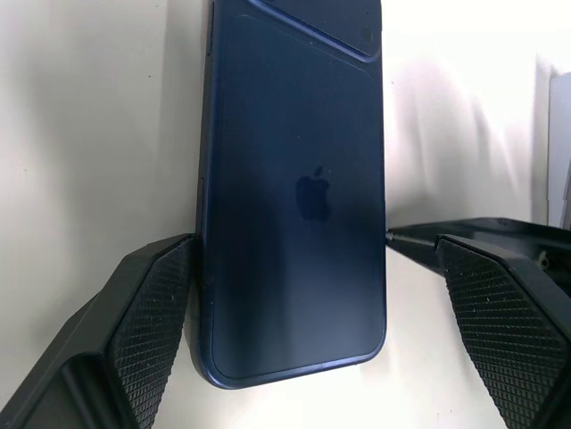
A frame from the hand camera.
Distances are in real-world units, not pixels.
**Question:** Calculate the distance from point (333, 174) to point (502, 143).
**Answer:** 6.6 inches

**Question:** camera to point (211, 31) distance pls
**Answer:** 4.0 inches

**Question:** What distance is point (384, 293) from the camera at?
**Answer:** 5.1 inches

